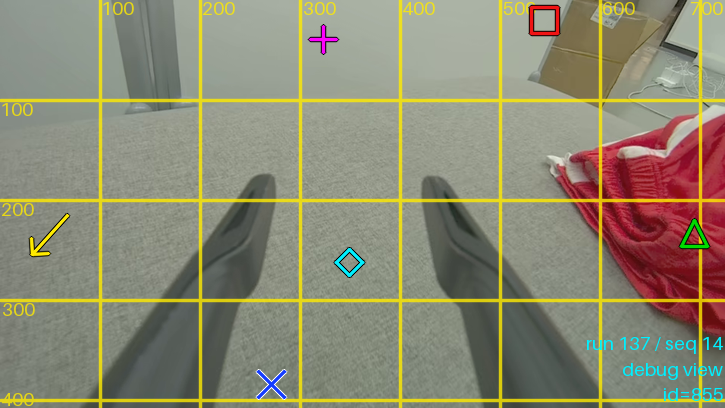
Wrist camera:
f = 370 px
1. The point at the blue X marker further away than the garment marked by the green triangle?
no
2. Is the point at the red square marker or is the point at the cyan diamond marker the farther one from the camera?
point at the red square marker
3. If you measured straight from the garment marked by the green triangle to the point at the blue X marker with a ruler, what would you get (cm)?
23.2
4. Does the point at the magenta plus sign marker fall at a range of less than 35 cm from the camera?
no
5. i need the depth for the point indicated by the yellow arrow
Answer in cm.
15.7
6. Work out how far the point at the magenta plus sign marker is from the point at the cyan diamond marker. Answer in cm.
55.5
